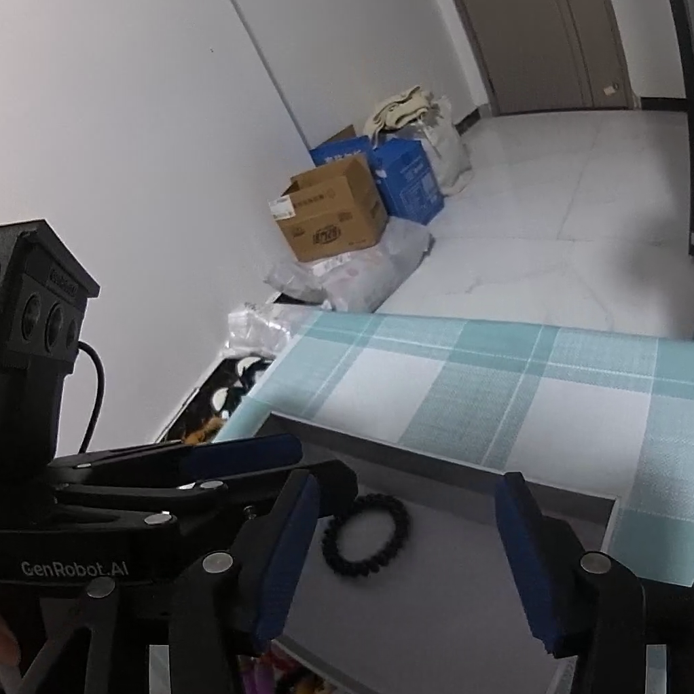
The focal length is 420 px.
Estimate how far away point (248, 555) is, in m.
0.07
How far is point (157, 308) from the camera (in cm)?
92.4
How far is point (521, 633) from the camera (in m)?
0.15
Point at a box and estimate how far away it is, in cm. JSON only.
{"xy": [329, 211], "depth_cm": 105.1}
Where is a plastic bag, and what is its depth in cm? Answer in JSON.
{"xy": [351, 281], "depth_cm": 105.1}
